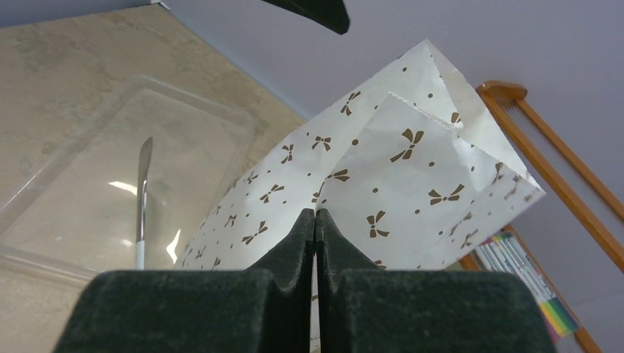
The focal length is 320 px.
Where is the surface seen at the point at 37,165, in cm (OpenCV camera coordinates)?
(-39.3, -2.2, 44.0)

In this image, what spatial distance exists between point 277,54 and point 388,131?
609 millimetres

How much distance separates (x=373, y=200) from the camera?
0.513ft

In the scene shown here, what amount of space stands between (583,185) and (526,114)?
12.4 cm

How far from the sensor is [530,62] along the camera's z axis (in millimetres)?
451

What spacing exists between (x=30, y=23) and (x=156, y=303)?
0.862m

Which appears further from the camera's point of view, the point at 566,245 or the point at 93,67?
the point at 93,67

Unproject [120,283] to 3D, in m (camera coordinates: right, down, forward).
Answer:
(-0.021, 0.011, 0.034)

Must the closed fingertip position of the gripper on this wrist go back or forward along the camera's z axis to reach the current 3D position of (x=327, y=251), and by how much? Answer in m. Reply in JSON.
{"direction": "back", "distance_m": 0.058}

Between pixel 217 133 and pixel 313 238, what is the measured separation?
0.534m

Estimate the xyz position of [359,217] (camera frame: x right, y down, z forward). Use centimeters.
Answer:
(2.1, 1.8, 15.9)

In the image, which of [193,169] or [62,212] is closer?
[62,212]

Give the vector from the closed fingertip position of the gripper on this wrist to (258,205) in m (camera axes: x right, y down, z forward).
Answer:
(-0.035, 0.000, 0.049)

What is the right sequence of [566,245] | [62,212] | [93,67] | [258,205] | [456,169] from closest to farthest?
1. [456,169]
2. [258,205]
3. [62,212]
4. [566,245]
5. [93,67]

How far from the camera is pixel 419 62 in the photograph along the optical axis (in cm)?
18.6

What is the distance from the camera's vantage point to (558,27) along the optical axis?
416mm

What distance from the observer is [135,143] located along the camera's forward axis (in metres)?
0.517

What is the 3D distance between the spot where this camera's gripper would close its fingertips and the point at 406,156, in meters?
0.051

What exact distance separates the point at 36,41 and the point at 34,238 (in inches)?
15.68

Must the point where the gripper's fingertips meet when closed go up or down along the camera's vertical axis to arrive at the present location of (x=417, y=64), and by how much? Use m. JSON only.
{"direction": "up", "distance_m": 0.084}

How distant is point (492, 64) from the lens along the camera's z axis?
1.569ft

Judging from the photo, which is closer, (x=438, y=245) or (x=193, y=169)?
(x=438, y=245)

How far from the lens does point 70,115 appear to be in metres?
0.502

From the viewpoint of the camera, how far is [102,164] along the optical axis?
47.6 centimetres

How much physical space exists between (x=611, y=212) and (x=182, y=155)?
2.012 ft

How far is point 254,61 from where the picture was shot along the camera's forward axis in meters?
0.725

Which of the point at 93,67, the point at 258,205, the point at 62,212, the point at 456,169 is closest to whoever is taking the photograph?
the point at 456,169
